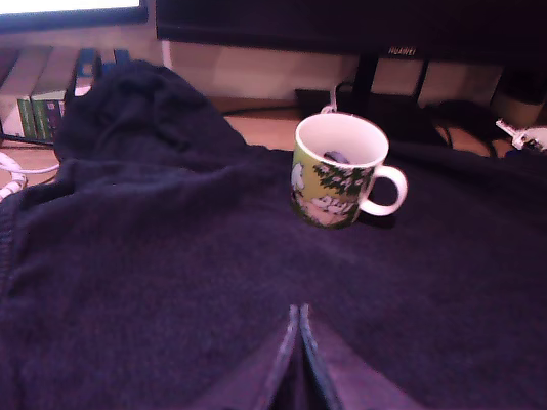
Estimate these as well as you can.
Measure how far the cup near (x=336, y=170) and the surface at (x=408, y=368) are from each other. I need it in meters. Number only.

0.162

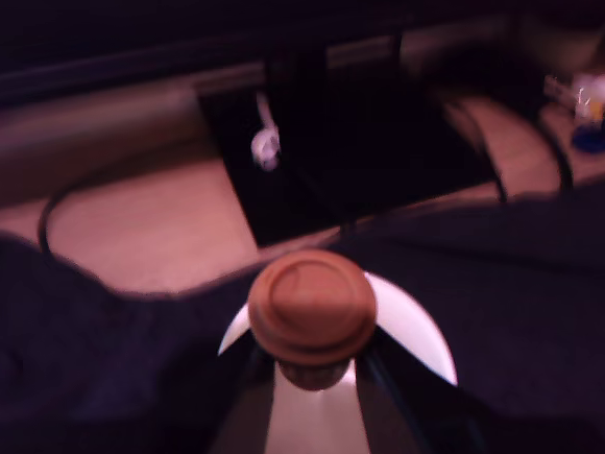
Measure how far the surface at (x=164, y=231) and the small round flanged capsule near (x=313, y=309) are from each other. I need it in meters. Number only.

0.215

